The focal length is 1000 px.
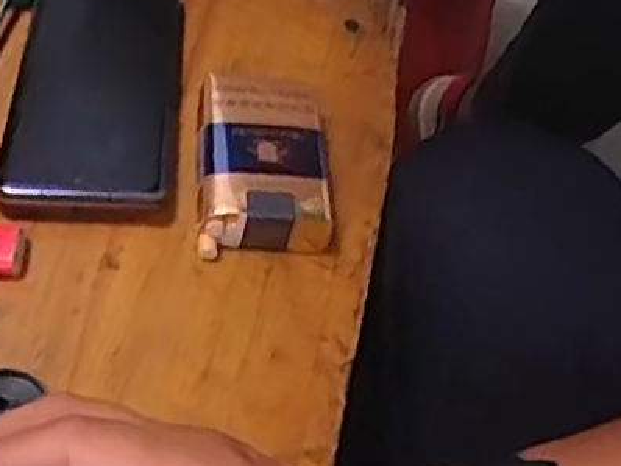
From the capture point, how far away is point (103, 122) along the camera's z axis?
0.447 m

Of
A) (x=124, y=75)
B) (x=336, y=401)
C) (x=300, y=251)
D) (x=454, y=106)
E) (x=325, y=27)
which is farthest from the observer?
(x=454, y=106)

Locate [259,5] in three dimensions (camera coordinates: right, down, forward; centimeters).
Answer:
(-2.8, -12.3, 53.9)

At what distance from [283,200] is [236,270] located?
3.5 cm

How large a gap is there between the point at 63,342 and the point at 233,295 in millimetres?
71

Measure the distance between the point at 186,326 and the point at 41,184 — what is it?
86 mm

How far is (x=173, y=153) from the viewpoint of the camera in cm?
45.3

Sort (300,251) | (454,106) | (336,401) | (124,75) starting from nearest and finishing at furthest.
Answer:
(336,401) < (300,251) < (124,75) < (454,106)

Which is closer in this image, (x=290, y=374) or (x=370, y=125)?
(x=290, y=374)

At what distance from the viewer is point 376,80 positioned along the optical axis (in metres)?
0.513

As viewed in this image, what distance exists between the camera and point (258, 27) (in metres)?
0.521

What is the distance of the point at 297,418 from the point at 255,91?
0.512 ft

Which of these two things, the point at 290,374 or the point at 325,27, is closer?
the point at 290,374

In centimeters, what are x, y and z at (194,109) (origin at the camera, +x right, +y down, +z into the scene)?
(-5.4, -5.7, 46.3)

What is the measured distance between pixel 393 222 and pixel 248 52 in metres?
0.129

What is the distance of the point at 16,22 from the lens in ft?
1.654

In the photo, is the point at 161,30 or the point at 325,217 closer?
the point at 325,217

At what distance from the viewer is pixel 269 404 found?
0.380m

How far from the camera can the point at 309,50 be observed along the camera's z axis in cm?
51.6

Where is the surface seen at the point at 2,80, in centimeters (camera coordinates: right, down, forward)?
(-14.4, -7.1, 46.0)

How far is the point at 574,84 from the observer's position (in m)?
0.976

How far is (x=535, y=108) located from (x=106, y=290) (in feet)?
2.292

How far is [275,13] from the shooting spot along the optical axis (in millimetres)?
534
